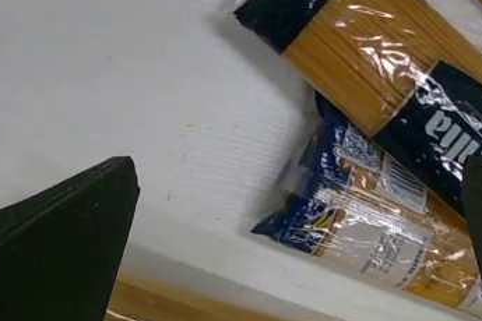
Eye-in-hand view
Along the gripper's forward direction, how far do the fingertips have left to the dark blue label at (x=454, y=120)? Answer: 0.083 meters
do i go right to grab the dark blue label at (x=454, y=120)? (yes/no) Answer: yes
